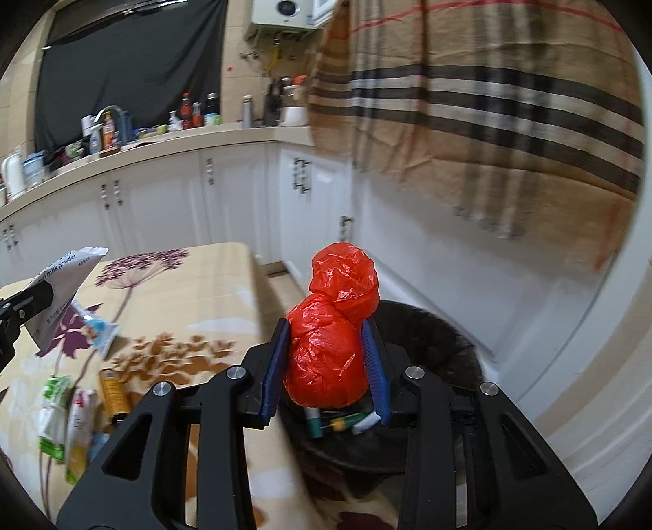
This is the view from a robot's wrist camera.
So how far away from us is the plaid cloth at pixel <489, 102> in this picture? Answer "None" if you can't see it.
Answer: About 20.6 cm
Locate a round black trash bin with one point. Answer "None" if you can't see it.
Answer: <440, 338>
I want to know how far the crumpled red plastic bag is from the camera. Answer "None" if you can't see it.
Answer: About 10.8 cm
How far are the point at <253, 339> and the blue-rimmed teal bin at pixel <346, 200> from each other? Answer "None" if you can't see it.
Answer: None
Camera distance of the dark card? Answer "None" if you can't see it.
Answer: None
